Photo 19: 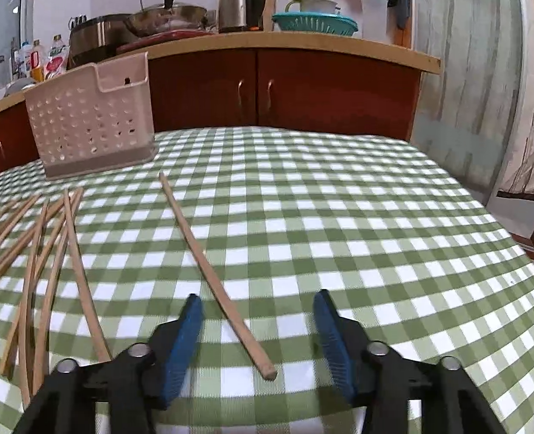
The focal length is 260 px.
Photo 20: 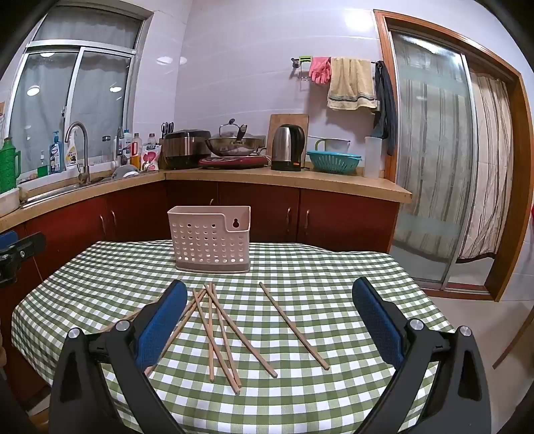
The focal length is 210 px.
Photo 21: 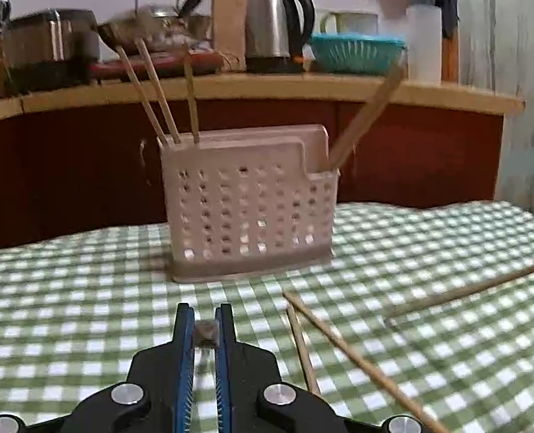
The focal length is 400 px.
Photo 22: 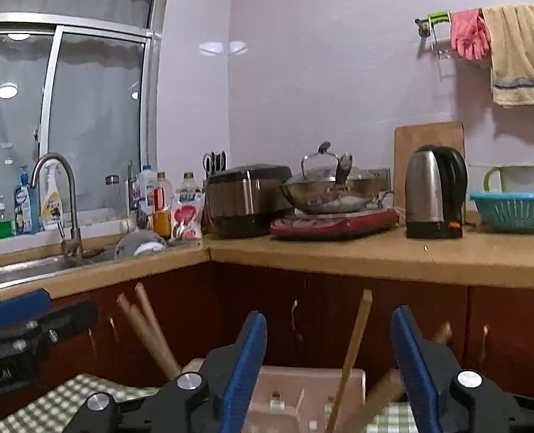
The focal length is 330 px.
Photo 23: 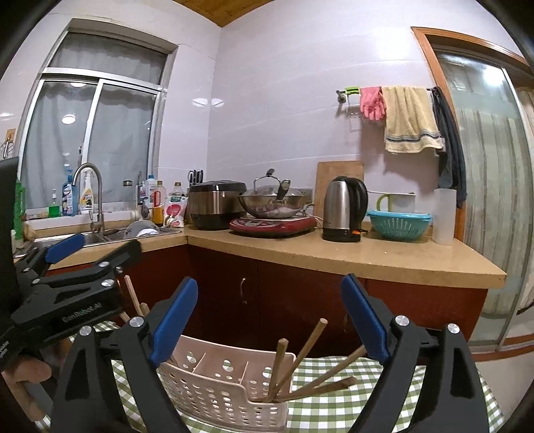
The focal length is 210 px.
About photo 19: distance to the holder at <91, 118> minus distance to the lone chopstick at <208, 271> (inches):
4.0
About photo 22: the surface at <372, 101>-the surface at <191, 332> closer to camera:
surface at <191, 332>
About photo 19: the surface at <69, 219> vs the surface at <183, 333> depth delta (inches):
4.0
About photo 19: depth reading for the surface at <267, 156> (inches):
12.5
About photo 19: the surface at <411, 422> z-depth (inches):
3.1
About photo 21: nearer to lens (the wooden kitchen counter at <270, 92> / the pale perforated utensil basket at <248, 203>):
pale perforated utensil basket
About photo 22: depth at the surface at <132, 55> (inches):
62.0
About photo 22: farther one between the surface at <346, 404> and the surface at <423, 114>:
surface at <423, 114>
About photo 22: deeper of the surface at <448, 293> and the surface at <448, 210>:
surface at <448, 210>
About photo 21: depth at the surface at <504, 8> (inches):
52.3
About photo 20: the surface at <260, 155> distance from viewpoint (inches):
44.8
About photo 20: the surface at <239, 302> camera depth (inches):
14.8
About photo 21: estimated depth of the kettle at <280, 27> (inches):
35.7
